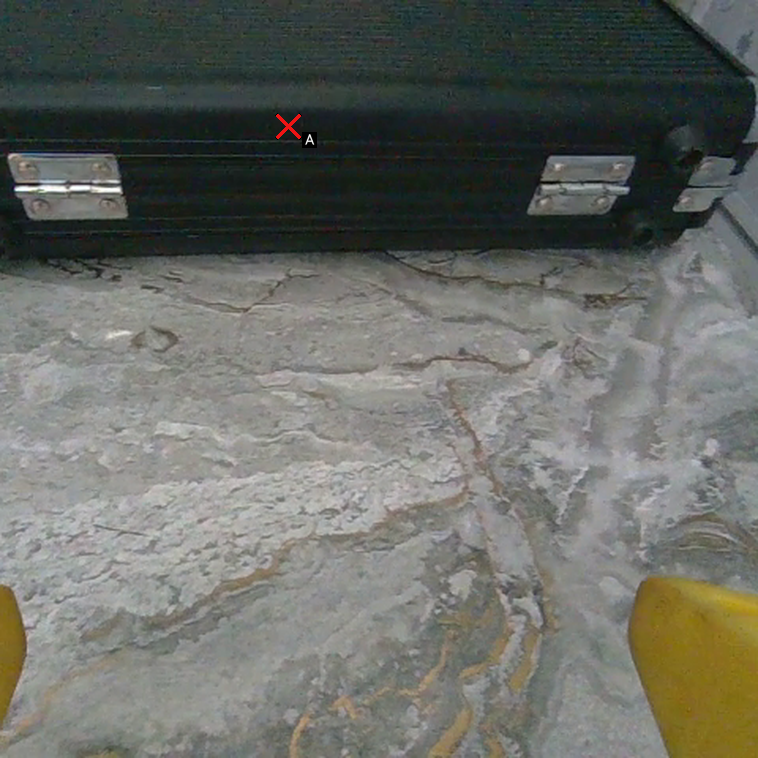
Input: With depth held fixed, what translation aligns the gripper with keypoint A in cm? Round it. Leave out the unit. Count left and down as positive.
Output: (1, -6)
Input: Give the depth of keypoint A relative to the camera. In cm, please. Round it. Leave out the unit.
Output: 19
